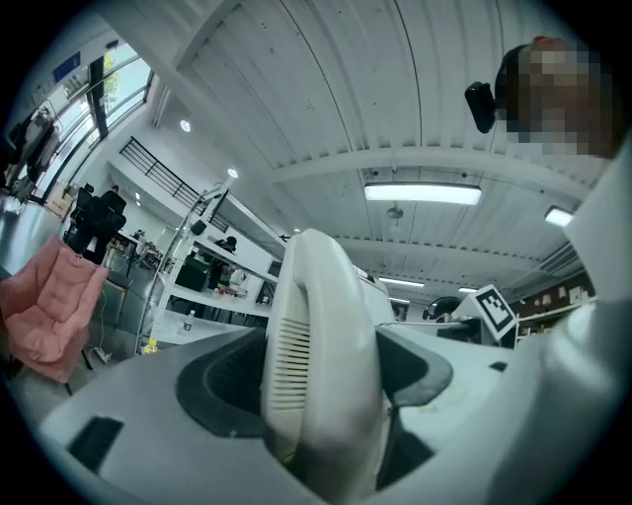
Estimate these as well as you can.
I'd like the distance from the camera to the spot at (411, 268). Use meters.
3.62 m
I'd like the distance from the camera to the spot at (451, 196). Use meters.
1.09 m
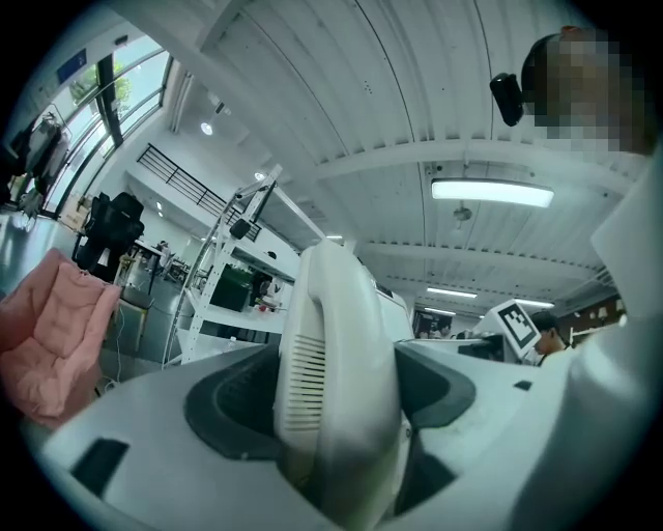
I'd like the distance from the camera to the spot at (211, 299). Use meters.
0.83 m
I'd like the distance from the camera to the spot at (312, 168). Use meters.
1.83 m
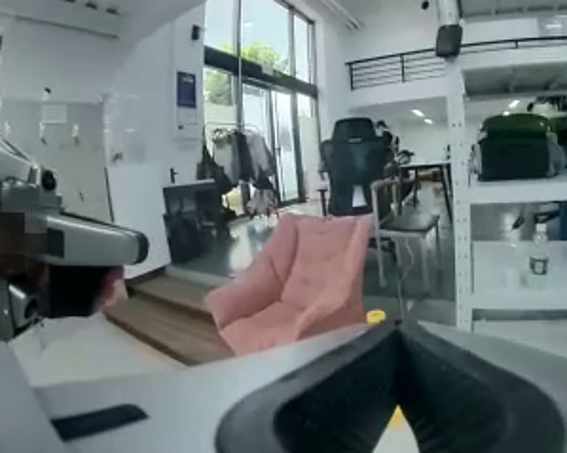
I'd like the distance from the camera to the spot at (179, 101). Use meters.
3.63 m
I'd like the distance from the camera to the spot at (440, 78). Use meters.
5.44 m
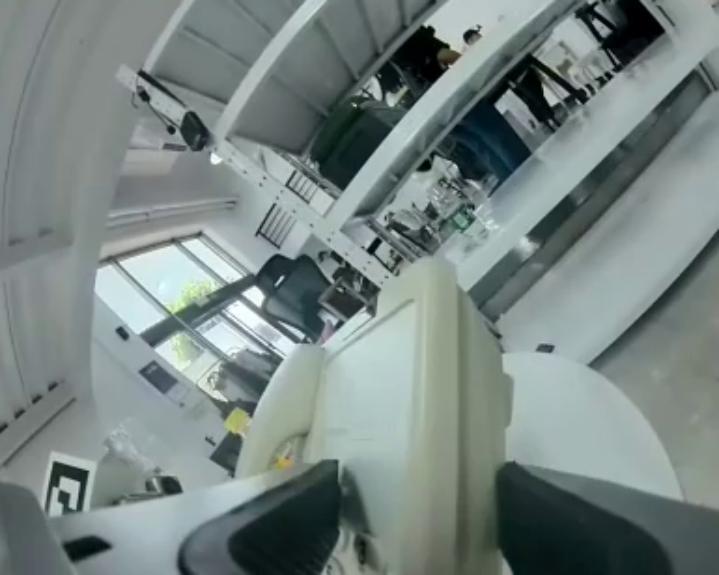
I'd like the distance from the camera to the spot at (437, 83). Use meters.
0.60 m
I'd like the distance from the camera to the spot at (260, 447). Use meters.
0.15 m
